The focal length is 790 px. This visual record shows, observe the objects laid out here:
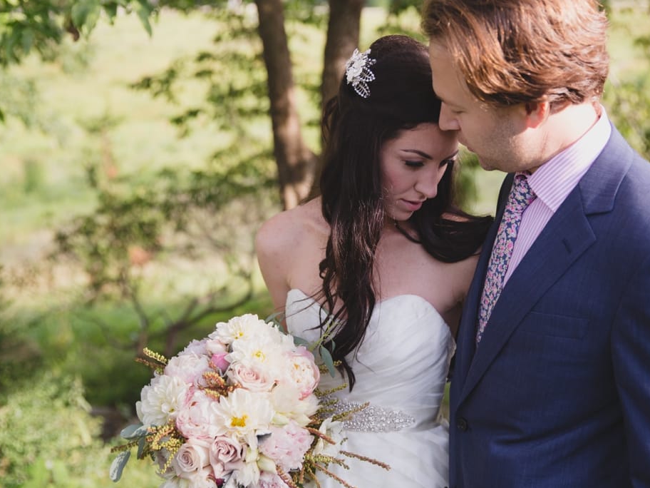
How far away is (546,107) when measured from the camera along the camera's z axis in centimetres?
181

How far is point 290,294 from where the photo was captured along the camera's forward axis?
2.71 meters

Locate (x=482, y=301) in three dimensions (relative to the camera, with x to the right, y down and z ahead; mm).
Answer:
(430, 156, 2131)

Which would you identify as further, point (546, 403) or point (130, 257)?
point (130, 257)

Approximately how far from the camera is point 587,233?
5.82 feet

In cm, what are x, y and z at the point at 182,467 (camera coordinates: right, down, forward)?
(-36, 57, 204)

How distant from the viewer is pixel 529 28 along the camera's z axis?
1.71 metres

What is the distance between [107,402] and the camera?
706 centimetres

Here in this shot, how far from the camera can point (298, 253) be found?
9.25 feet

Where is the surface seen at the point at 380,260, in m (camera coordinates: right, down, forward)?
(0.19, 0.06, 2.71)

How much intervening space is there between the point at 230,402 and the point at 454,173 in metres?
1.19

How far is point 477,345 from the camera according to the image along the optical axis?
6.65 feet

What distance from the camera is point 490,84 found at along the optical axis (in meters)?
1.76

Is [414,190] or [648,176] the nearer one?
[648,176]

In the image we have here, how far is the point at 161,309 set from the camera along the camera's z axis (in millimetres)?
8481

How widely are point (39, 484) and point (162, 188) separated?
3.56m

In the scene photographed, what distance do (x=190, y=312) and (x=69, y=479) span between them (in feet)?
8.58

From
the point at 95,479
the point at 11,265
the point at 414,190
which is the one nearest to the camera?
the point at 414,190

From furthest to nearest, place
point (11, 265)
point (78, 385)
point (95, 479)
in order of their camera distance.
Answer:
point (11, 265), point (78, 385), point (95, 479)

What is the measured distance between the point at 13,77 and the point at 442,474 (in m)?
7.33

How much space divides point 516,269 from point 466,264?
0.78 m

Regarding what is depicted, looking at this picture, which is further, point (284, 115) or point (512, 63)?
point (284, 115)

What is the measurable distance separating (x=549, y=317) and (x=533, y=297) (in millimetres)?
60
